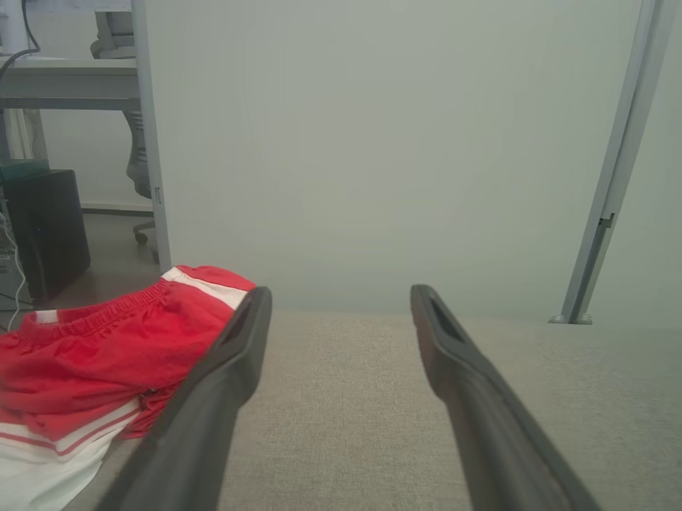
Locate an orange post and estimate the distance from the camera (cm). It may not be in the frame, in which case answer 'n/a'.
n/a

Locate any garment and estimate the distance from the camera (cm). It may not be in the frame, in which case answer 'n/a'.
98,347, 30 cm

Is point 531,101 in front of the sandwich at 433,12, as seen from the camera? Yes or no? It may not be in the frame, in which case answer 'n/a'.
n/a

